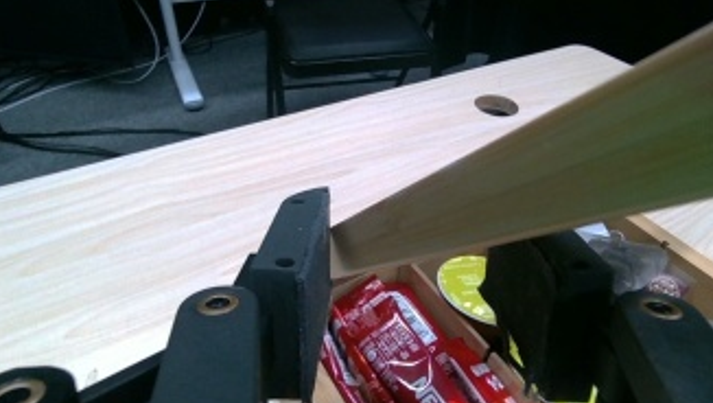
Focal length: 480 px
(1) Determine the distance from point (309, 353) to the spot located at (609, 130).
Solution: 58 mm
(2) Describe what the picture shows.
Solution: A black gripper is at a light wood-grain table, near a tilted wooden panel and an open divided box of red packets and other items, with a black chair behind.
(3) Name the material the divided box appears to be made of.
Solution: Wood
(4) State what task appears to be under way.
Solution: A gripper seems to be handling the lid or a panel of a wooden box with packets inside.
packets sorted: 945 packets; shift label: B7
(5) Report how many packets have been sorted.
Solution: 945 packets have been sorted.
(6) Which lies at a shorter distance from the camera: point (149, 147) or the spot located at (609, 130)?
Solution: the spot located at (609, 130)
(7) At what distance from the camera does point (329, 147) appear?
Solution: 458 mm
